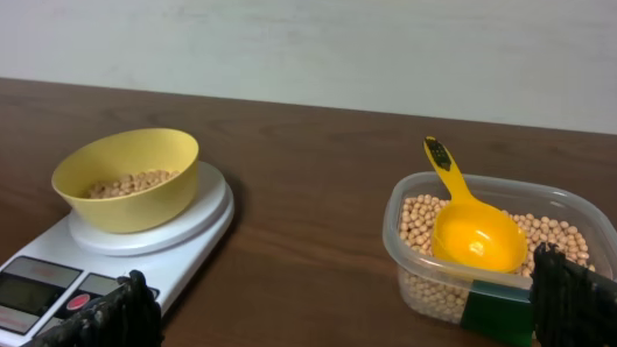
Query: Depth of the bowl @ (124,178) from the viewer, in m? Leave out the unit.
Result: 0.379
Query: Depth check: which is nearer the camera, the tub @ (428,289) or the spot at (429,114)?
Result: tub @ (428,289)
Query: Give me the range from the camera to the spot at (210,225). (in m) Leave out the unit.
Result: 0.350
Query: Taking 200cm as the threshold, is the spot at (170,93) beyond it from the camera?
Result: No.
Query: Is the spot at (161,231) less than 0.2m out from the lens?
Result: No.
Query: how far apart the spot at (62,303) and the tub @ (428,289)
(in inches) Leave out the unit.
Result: 10.6
